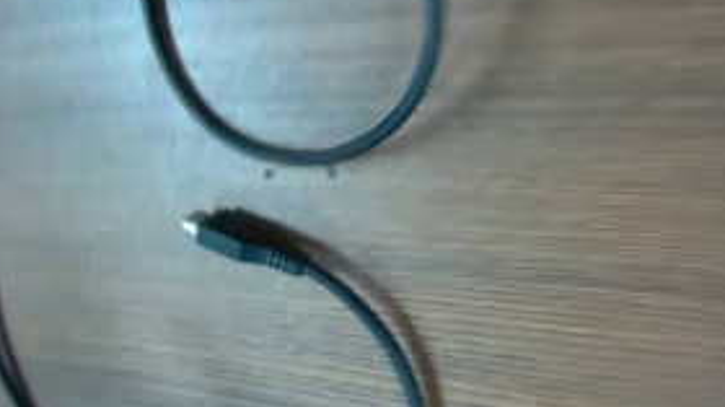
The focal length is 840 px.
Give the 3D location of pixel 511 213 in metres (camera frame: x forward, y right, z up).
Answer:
(0.285, 0.048, -0.003)

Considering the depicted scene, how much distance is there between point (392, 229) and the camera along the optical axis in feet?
0.993

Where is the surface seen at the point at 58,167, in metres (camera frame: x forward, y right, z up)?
(0.361, -0.135, 0.016)

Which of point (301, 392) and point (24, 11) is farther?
point (24, 11)

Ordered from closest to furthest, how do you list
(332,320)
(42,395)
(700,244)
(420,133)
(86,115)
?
(700,244) < (420,133) < (332,320) < (86,115) < (42,395)

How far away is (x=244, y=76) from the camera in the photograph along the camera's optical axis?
319mm

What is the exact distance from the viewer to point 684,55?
0.259 metres

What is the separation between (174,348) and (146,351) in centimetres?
1.5

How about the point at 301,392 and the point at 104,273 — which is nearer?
the point at 301,392

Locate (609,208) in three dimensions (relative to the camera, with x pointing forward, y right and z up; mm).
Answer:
(273, 77, -1)

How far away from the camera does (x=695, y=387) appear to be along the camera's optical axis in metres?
0.270

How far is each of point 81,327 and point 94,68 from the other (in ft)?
0.376

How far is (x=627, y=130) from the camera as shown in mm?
268

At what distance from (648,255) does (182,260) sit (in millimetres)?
176

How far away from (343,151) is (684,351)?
128 millimetres

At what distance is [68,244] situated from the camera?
363 millimetres

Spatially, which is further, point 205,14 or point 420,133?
point 205,14

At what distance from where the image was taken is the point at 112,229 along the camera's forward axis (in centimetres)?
35.3

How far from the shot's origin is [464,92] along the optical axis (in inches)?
11.28

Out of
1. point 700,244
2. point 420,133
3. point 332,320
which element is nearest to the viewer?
point 700,244

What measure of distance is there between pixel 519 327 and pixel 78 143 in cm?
19.8

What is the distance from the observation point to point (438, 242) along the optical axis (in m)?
0.296
